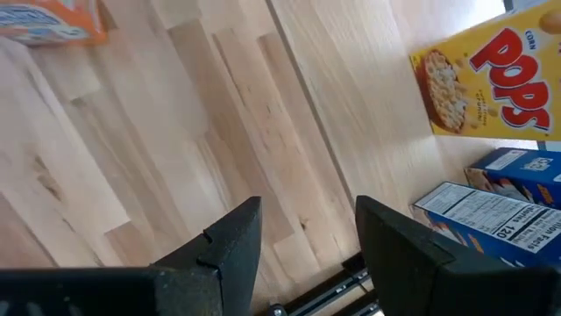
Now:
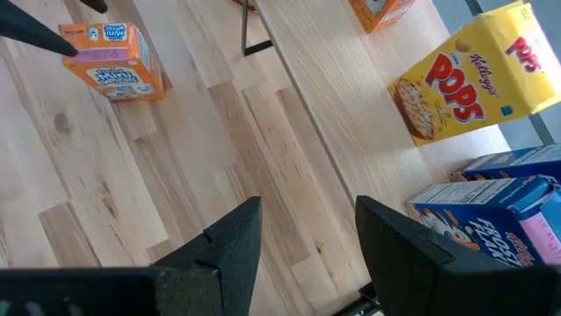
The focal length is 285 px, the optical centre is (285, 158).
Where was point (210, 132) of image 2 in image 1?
[174, 91]
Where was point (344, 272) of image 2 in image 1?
[327, 246]
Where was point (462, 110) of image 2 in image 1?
[517, 112]
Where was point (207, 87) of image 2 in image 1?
[166, 28]
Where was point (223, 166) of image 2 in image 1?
[191, 135]
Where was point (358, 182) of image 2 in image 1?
[361, 180]
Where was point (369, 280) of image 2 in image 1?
[354, 254]
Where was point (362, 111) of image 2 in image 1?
[374, 88]
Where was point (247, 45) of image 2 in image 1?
out of view
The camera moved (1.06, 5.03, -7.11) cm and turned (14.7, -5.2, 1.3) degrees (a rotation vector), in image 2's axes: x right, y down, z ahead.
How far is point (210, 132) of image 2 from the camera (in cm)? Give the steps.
Match in image 1: (174, 91)
Lens distortion: small
With the camera's turn undone = (174, 91) rotated by (-14.7, 5.2, -1.3) degrees = (205, 168)
Disparity in y = 168 - 132 = 36 px
Pixels from centre = 168 - 158 = 10 px
Depth = (focal length * move down - pixels from centre * move ahead) / disparity = (285 * 5.03 - 10 * (-7.11)) / 36 = (1433.55 - (-71.1)) / 36 = 1504.65 / 36 = 41.8 cm
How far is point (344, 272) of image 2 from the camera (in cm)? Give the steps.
Match in image 1: (327, 246)
Lens distortion: small
With the camera's turn undone = (327, 246) rotated by (-14.7, 5.2, -1.3) degrees = (364, 336)
Disparity in y = 336 - 272 = 64 px
Pixels from centre = 336 - 158 = 178 px
Depth = (focal length * move down - pixels from centre * move ahead) / disparity = (285 * 5.03 - 178 * (-7.11)) / 64 = (1433.55 - (-1265.58)) / 64 = 2699.13 / 64 = 42.2 cm
